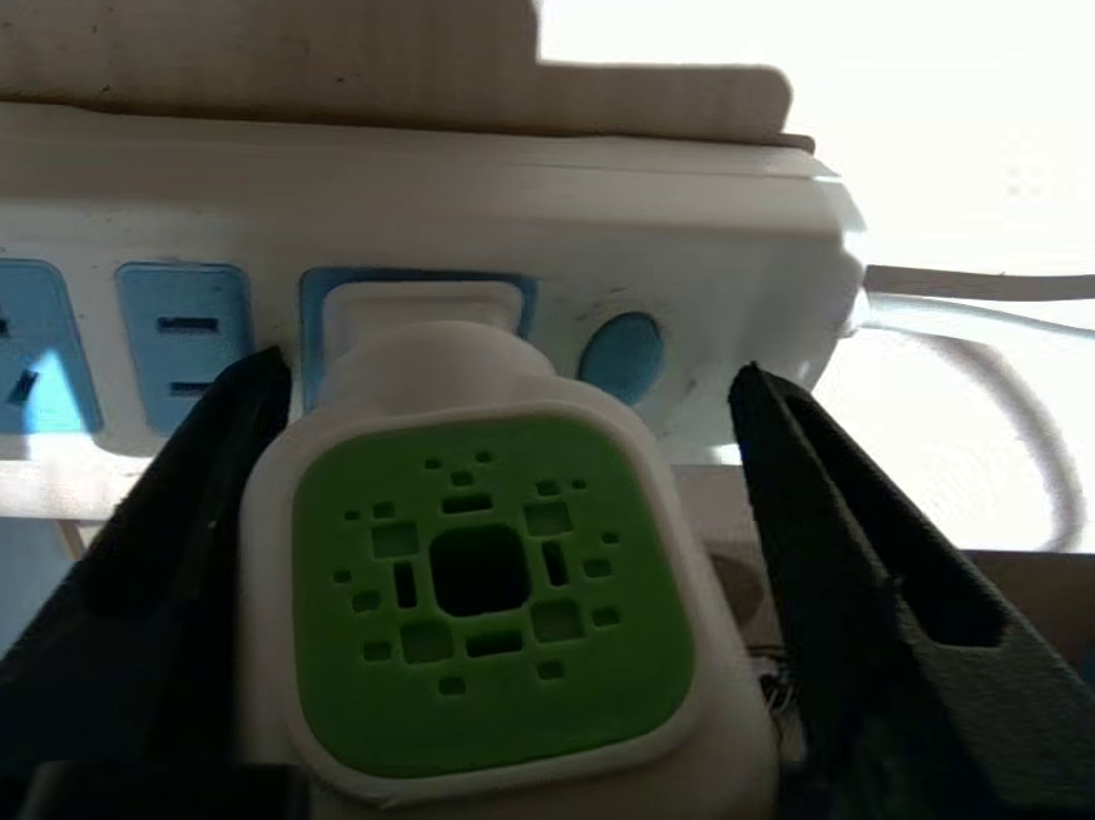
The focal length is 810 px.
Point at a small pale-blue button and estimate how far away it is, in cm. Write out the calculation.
Position in the image: (622, 357)
Edge pixels: (593, 335), (661, 371)
Apparent size = sqrt((661 - 593)^2 + (371 - 335)^2) = 77 px
Physical size: about 1.3 cm
Distance = focal length * physical size / apparent size = 810 * 1.3 / 77 = 13.7 cm
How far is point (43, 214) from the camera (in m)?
0.114
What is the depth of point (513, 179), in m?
0.120
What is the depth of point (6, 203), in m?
0.113
